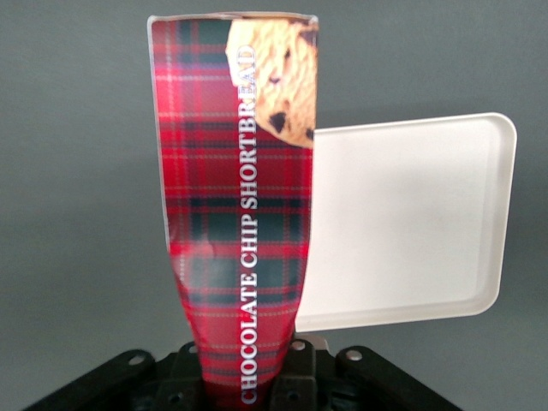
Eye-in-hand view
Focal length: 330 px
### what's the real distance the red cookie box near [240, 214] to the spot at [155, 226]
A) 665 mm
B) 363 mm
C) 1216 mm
B)

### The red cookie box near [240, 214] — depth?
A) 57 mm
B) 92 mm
B)

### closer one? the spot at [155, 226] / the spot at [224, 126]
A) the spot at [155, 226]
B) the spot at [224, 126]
B)

